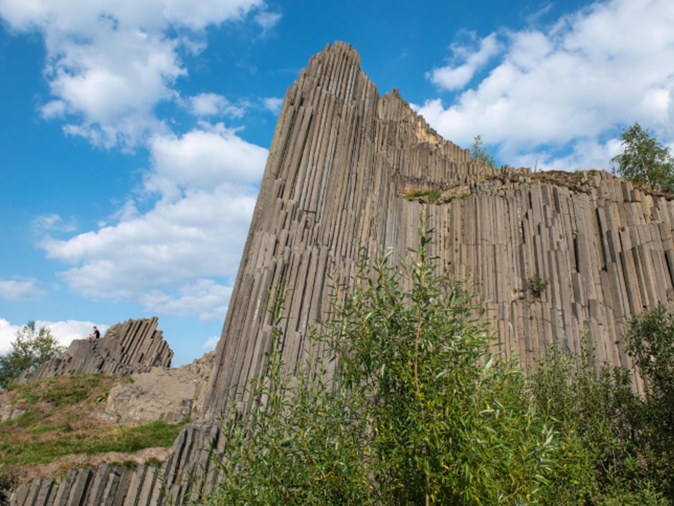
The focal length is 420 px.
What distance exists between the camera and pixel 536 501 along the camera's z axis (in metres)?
2.71

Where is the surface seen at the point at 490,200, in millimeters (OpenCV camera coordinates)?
(6516, -2214, 17461)

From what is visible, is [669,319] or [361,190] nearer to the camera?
[669,319]

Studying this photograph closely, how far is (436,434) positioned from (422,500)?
830 millimetres

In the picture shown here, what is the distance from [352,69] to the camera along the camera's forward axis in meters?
16.3

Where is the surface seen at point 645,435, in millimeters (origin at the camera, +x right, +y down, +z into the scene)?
(4425, 2613, 5832)

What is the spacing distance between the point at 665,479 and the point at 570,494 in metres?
1.43

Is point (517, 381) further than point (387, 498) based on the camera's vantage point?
Yes

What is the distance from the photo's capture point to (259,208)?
41.8 feet

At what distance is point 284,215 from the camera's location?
37.7ft

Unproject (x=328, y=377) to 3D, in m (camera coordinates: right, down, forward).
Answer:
(-0.20, 2.94, 9.84)

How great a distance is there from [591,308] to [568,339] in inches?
58.1

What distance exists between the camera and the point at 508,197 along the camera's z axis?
1737cm

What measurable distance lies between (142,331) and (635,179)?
28287 mm

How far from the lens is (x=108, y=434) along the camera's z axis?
12.2 m

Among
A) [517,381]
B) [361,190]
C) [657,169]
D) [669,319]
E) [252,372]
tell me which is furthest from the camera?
[657,169]

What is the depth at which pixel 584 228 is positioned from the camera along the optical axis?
625 inches

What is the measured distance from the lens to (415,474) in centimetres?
314

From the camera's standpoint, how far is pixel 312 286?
10.9 m

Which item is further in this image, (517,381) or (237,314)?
(237,314)

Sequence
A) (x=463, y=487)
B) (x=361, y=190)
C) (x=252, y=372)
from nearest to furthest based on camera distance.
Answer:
(x=463, y=487) < (x=252, y=372) < (x=361, y=190)

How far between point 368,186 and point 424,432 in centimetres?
1365

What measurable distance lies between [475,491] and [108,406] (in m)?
15.7
